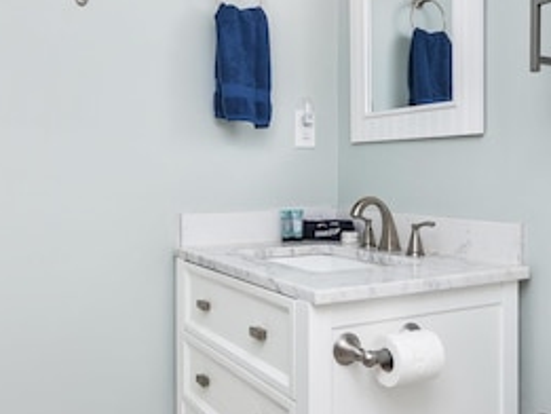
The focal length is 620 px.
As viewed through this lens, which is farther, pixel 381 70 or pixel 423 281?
pixel 381 70

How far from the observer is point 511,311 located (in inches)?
54.2

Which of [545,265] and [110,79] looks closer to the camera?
[545,265]

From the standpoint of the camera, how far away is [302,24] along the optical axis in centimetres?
203

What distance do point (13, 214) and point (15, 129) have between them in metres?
0.22

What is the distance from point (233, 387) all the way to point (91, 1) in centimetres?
110

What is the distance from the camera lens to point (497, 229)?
1471mm

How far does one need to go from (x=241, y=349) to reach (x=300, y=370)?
0.30 m

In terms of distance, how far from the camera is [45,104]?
1.67 meters

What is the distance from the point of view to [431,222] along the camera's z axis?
162cm

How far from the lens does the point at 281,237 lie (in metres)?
1.95

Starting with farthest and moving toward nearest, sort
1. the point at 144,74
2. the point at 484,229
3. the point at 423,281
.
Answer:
the point at 144,74 → the point at 484,229 → the point at 423,281

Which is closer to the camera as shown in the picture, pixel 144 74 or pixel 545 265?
pixel 545 265

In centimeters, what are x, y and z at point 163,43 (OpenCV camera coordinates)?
(-32, -47, 182)

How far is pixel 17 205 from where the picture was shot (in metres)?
1.64

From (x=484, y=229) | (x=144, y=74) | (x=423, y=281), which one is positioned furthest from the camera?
(x=144, y=74)

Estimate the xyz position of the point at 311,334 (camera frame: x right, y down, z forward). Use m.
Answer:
(0.07, 0.24, 1.15)

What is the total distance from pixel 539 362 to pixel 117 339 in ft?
3.66

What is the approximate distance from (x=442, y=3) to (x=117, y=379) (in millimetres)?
1358

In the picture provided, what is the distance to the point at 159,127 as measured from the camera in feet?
5.96

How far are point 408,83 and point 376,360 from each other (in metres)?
0.91

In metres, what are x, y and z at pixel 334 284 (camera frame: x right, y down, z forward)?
(0.12, 0.15, 1.21)

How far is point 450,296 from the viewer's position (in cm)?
129
